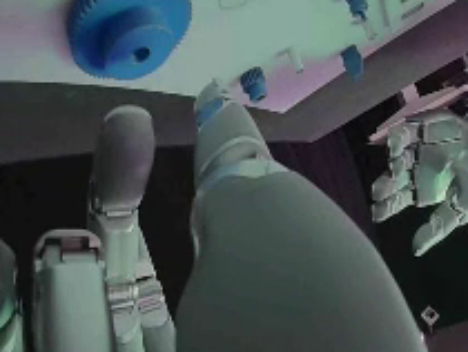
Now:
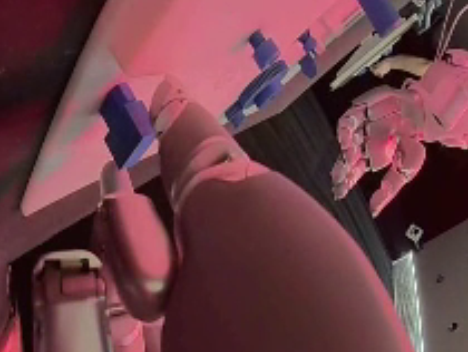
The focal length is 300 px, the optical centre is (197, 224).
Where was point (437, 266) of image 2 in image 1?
out of view
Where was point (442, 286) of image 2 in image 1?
out of view
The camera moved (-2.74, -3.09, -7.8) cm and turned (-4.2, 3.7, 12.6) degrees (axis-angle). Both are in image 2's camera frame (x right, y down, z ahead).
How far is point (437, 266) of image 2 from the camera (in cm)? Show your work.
Same point in image 1: out of view, so can't triangulate
Estimated depth ~ 248.6 cm
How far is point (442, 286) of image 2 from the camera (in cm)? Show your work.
Same point in image 1: out of view, so can't triangulate
Estimated depth ~ 222.8 cm
